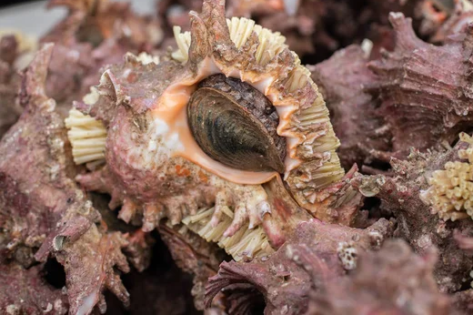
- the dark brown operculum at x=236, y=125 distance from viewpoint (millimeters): 335
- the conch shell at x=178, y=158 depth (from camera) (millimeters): 348
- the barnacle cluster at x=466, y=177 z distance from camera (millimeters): 318
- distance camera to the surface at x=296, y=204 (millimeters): 349
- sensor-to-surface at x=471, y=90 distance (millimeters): 343
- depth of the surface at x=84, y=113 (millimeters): 364
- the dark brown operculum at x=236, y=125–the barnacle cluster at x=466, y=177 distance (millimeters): 88
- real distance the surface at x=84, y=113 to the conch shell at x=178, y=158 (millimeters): 48
